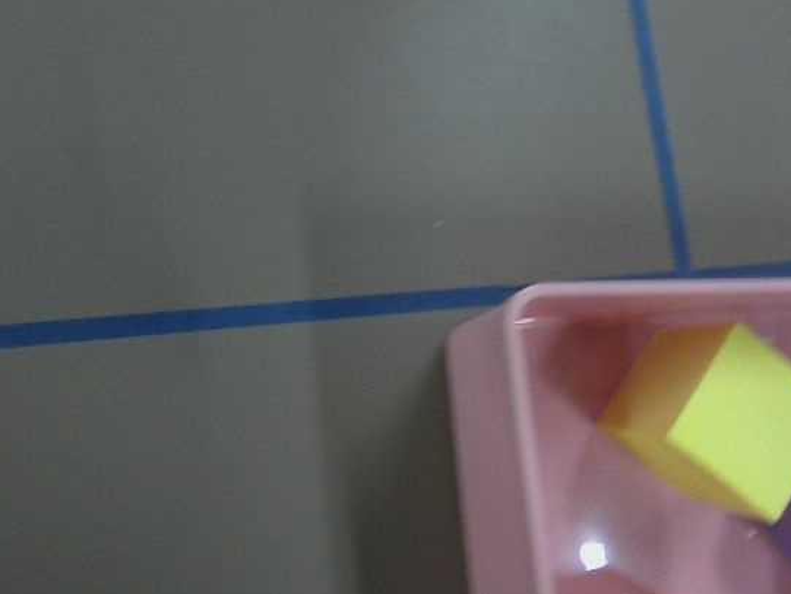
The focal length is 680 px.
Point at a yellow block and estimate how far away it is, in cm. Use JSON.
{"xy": [725, 417], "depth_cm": 29.4}
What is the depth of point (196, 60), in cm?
31.6
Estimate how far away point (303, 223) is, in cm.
32.0
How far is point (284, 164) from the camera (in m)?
0.321
